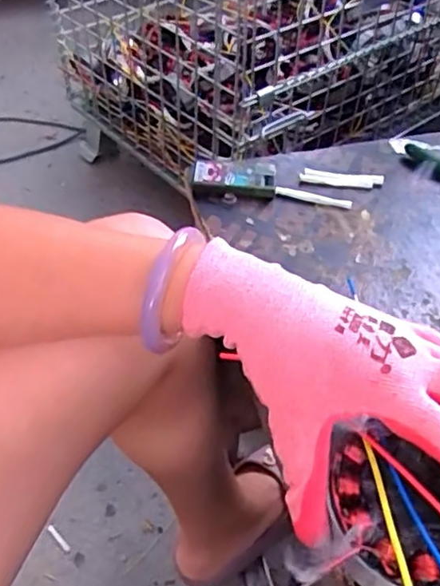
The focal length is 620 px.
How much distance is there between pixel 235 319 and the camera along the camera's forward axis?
300 mm

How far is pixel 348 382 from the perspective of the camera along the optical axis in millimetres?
287

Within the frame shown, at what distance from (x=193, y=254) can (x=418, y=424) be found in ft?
0.45

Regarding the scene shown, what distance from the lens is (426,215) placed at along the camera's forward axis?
48.5 centimetres

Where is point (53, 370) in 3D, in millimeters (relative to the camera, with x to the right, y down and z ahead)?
(-96, 45, 364)

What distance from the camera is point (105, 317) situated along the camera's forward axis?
1.086 ft

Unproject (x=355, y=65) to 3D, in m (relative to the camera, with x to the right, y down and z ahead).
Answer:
(0.248, -0.417, 1.101)

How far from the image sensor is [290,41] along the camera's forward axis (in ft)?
3.92

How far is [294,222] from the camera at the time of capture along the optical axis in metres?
0.48

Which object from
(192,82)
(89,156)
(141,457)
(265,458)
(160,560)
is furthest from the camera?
(89,156)

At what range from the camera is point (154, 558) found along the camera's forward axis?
865 mm

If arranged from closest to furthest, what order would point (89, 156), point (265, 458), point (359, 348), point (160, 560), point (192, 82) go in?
point (359, 348)
point (265, 458)
point (160, 560)
point (192, 82)
point (89, 156)

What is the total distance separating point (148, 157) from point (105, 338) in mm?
976

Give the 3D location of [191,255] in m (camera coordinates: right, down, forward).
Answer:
(-0.015, -0.020, 0.322)

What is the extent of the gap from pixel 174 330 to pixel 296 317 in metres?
0.07

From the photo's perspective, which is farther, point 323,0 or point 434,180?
point 323,0

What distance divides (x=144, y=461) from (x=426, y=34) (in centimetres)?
109.6

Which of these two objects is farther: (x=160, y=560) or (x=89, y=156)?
(x=89, y=156)

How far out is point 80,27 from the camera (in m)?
1.26

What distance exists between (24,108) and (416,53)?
1008 mm

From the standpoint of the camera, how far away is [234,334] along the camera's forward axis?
0.30 m

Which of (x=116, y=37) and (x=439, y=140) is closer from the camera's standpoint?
(x=439, y=140)

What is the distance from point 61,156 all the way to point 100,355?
4.064 feet
